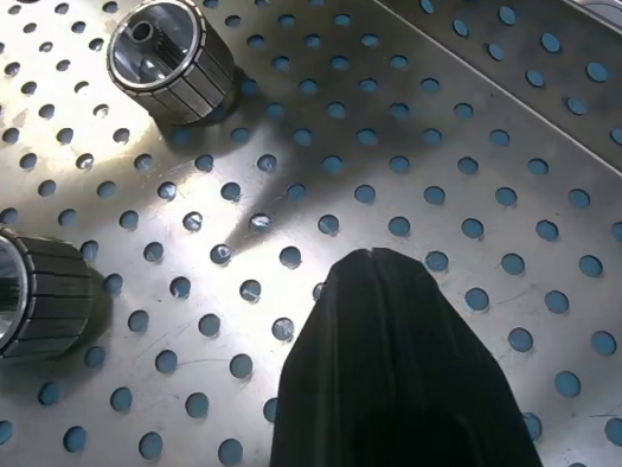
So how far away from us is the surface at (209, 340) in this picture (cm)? 13.0 cm
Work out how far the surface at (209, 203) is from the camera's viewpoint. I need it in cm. 14.7 cm
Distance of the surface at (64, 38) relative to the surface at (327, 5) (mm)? 104 mm
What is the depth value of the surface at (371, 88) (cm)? 15.8 cm
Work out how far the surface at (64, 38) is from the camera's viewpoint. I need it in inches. 7.2 in
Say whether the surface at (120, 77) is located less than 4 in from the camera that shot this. Nope
